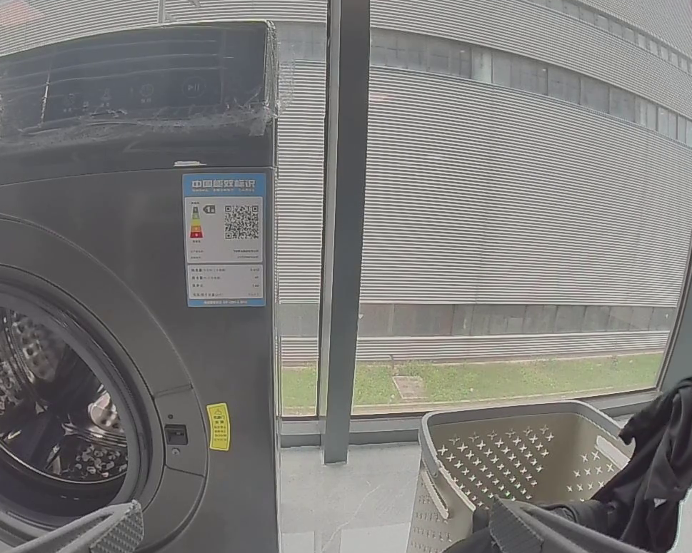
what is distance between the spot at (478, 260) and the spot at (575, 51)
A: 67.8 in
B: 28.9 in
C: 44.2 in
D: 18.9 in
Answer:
B
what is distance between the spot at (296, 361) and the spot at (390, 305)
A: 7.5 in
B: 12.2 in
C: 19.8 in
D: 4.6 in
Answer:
B
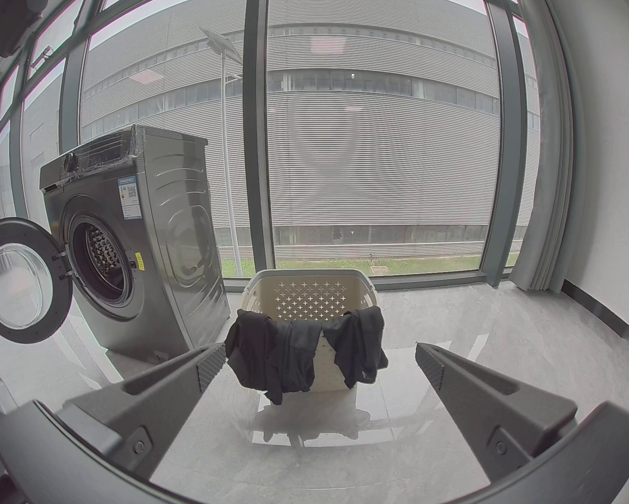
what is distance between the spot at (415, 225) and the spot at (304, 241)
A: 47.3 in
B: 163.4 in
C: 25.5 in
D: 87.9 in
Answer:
C
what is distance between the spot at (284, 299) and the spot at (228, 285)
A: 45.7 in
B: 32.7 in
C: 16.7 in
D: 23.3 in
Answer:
D
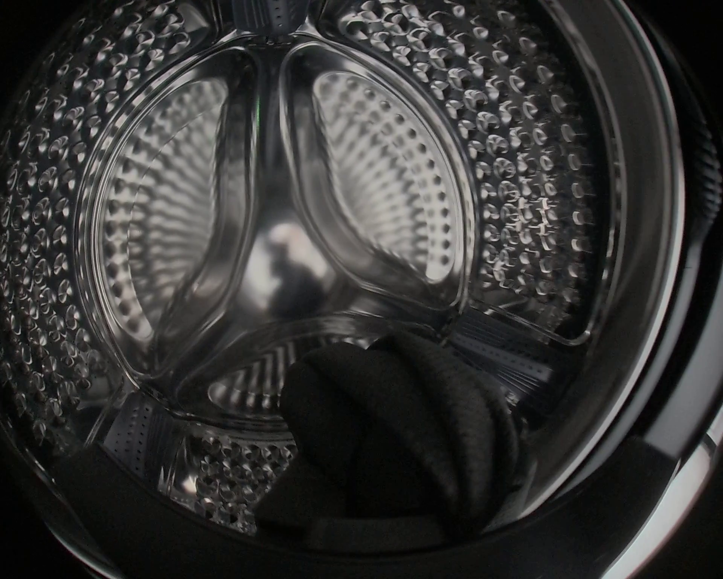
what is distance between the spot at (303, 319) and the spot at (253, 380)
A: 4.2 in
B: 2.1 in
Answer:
A
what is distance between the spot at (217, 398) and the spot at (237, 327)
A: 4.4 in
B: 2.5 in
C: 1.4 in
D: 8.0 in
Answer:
A
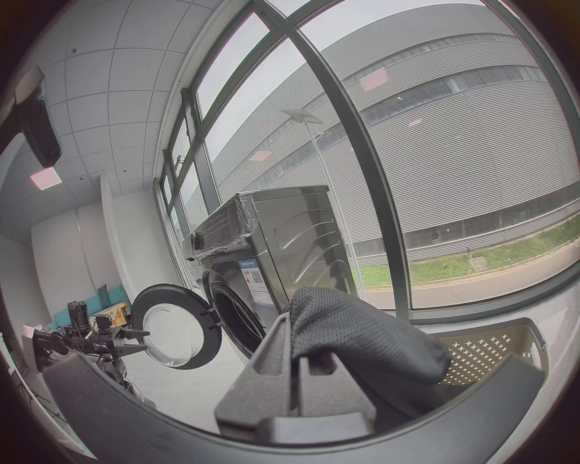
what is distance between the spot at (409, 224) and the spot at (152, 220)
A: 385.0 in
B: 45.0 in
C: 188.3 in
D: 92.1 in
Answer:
C
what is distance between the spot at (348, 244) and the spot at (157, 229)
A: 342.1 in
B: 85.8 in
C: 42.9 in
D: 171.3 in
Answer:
D
